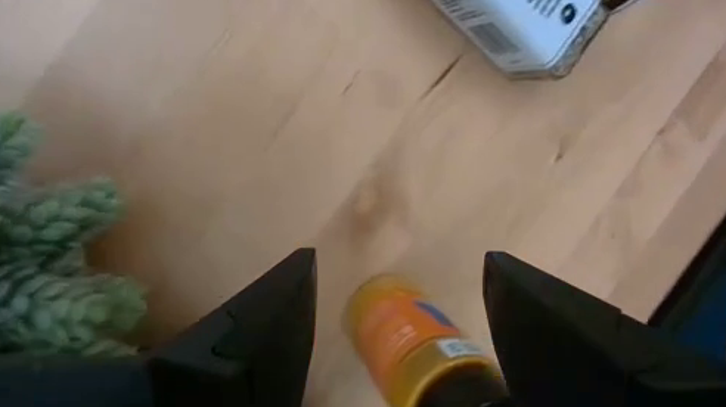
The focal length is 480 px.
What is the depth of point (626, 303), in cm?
31.5
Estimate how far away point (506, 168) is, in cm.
27.1
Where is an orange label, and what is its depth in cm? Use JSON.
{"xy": [402, 323], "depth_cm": 22.1}
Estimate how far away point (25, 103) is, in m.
0.200
